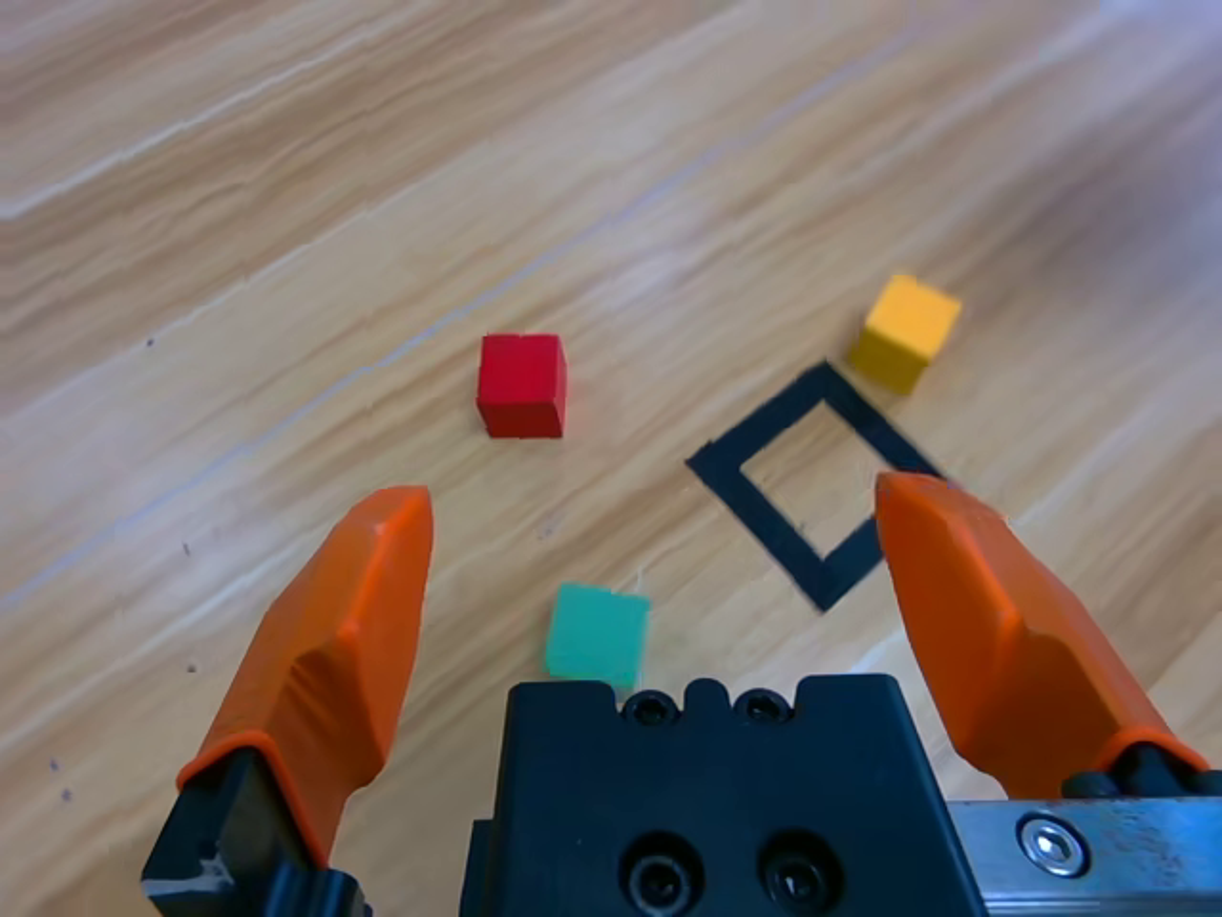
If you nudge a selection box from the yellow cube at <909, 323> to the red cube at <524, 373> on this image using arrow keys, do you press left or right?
Left.
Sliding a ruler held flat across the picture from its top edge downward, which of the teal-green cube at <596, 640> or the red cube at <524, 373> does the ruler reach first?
The red cube.
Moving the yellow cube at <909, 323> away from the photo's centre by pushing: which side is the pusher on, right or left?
Left.
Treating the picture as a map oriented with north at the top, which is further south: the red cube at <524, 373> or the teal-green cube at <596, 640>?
The teal-green cube.
